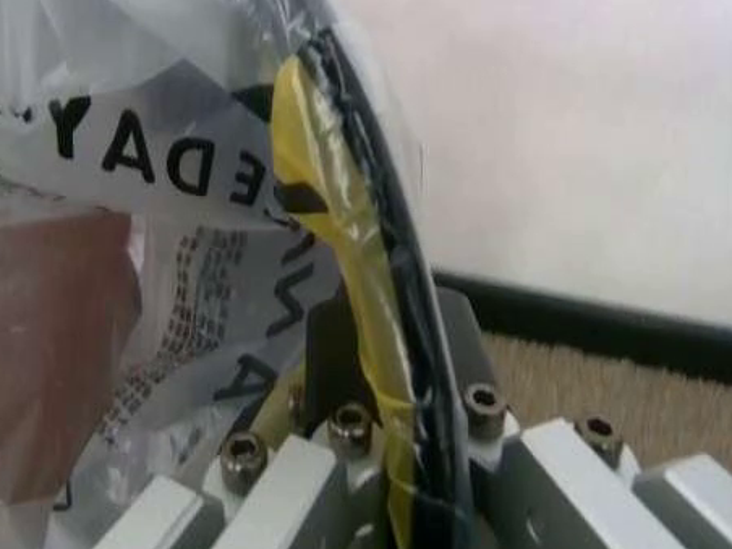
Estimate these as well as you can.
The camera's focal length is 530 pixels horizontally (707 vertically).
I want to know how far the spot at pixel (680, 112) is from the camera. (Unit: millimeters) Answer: 368
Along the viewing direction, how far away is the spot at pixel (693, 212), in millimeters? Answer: 406
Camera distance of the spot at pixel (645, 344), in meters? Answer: 0.483
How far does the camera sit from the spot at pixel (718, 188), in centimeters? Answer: 39.1
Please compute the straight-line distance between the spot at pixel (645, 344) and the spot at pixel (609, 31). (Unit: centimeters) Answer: 22.8
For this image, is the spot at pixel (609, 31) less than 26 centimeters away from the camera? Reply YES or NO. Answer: NO.
